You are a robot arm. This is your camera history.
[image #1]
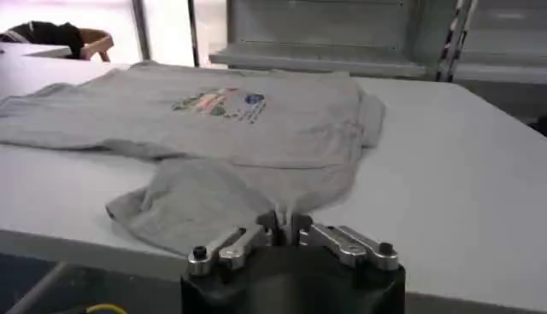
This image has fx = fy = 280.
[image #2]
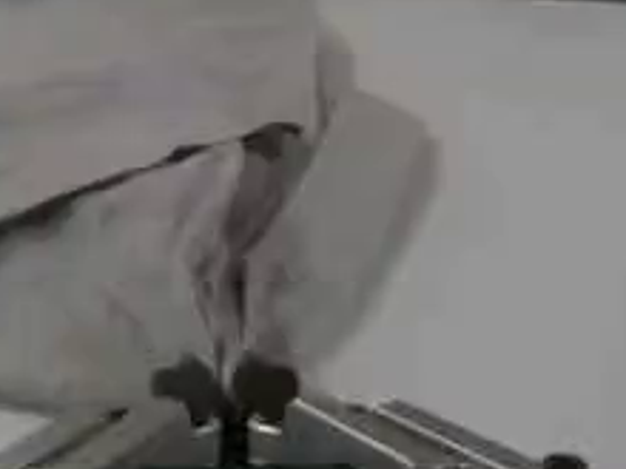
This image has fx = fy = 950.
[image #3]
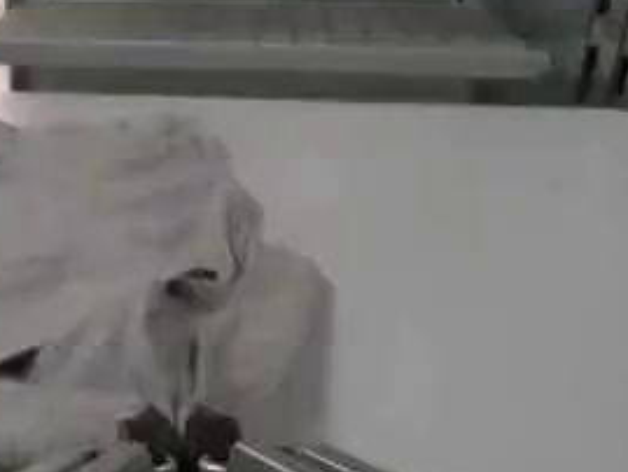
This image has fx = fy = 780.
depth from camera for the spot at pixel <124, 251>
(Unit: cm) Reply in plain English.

Estimated at 37 cm.

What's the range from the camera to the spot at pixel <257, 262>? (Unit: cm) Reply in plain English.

The spot at pixel <257, 262> sits about 37 cm away.

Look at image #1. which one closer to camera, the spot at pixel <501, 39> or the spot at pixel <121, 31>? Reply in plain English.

The spot at pixel <501, 39>, by the look of it.

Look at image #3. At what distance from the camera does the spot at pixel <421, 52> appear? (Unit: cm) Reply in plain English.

The spot at pixel <421, 52> sits about 120 cm away.

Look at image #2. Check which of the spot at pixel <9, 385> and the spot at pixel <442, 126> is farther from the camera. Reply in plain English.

Looks like the spot at pixel <442, 126>.

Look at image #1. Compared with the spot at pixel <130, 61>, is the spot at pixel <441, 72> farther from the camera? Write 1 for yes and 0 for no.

0

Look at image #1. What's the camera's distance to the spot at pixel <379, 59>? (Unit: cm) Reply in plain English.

Close to 112 cm.

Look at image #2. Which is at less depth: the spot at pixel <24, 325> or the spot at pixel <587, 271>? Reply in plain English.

The spot at pixel <24, 325> is nearer the lens.

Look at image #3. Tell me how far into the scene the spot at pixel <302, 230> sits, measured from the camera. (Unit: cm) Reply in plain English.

Close to 44 cm.

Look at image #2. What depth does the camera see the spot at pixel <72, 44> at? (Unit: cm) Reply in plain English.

Approximately 44 cm.

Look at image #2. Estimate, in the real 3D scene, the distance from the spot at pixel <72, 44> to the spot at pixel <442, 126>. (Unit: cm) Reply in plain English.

Best guess: 18 cm.

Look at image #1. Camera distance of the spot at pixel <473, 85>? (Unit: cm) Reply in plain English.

The spot at pixel <473, 85> sits about 147 cm away.

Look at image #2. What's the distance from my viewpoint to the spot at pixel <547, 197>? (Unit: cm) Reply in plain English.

It's 34 cm away.

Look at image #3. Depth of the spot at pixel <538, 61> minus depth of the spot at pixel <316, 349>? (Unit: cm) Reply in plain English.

About 88 cm further away.

